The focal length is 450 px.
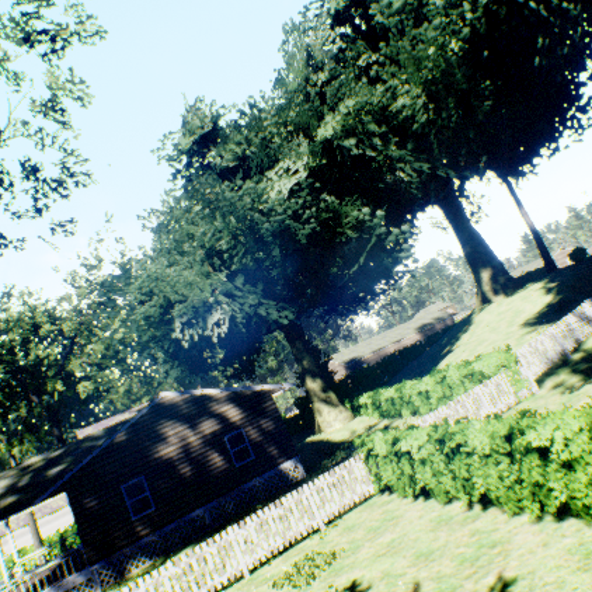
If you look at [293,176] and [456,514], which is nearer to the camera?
[456,514]

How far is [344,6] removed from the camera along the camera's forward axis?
3289cm

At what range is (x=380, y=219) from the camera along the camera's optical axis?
2666cm

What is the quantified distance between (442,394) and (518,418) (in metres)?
13.6

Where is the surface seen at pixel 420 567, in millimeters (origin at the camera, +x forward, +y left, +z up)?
(8809, -2418, -5266)

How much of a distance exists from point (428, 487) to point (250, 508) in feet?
40.8

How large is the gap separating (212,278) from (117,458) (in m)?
12.6

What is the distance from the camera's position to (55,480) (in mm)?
20852

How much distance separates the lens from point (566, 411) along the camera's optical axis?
7.65 metres

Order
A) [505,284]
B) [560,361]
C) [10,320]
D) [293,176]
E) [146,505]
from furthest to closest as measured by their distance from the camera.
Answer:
1. [10,320]
2. [505,284]
3. [146,505]
4. [293,176]
5. [560,361]

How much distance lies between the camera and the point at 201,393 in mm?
22604

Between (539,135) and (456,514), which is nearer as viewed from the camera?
(456,514)

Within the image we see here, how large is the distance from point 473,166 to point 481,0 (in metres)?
23.7

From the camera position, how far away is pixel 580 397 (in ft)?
47.8

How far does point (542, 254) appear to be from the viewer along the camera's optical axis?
1475 inches

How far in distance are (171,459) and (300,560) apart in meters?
11.4

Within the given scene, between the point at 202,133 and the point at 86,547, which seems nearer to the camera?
the point at 86,547

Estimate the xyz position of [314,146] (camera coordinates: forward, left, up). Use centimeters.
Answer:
(2620, -112, 883)

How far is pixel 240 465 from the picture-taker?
22.5 meters

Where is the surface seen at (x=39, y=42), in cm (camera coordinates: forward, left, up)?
(1381, 787, 780)

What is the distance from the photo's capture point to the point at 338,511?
1480 cm

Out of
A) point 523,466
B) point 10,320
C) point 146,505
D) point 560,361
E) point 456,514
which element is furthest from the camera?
point 10,320

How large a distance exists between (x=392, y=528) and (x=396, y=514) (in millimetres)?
849
